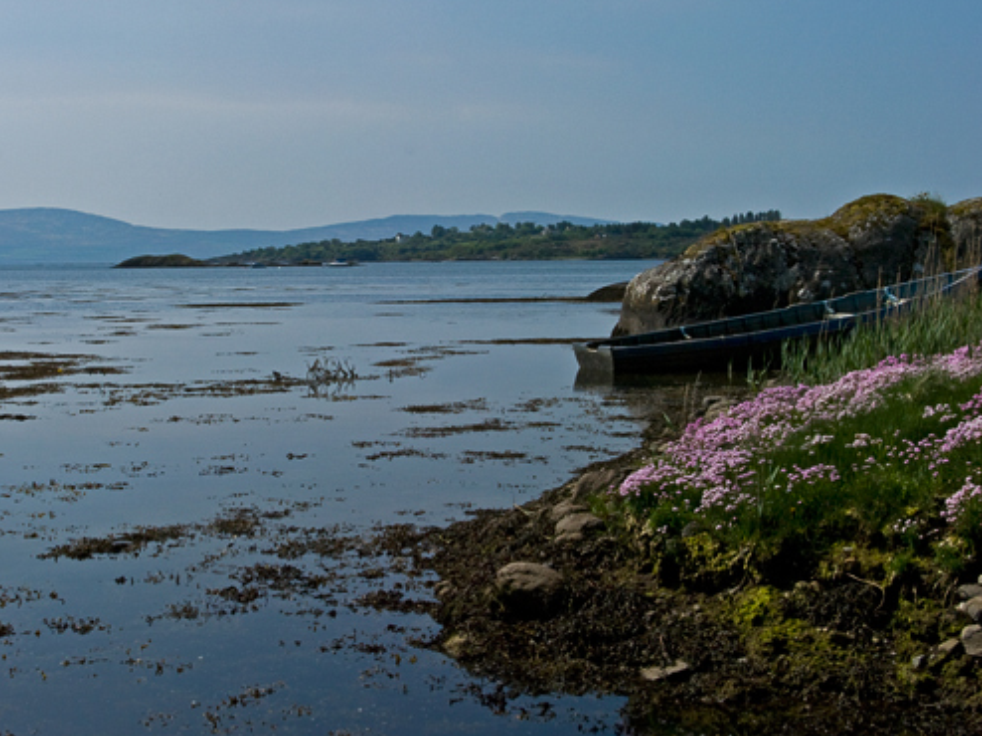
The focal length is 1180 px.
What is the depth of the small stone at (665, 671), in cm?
751.0
